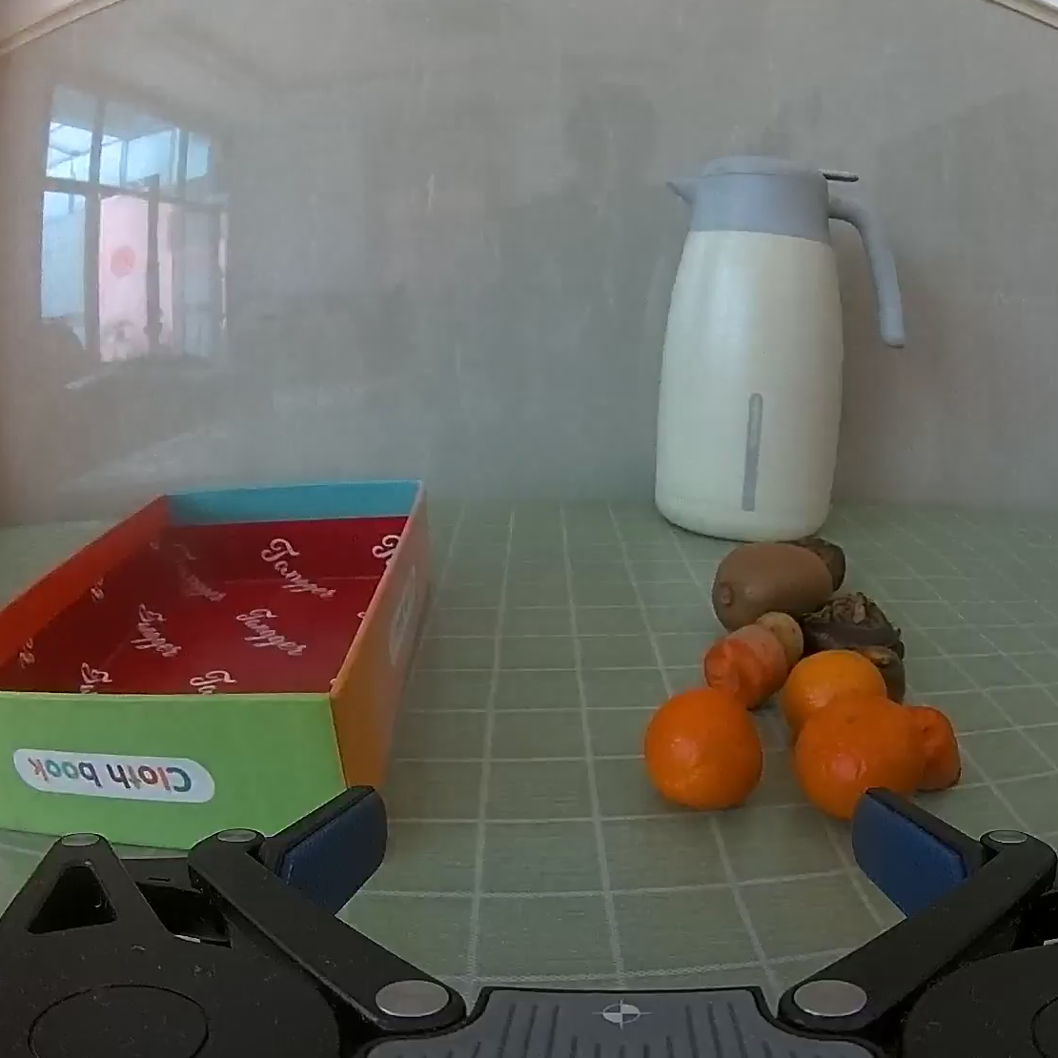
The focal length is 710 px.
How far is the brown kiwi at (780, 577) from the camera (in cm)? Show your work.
Actual size ≈ 5.7 cm
Opposite edges: (712, 592), (827, 568)
Apparent size = √((827 - 712)² + (592 - 568)²) = 117 px
Distance = focal length × actual size / apparent size = 710 × 5.7 / 117 = 34.6 cm
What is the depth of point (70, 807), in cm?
17.1
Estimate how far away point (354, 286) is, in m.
0.495
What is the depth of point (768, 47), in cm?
43.5
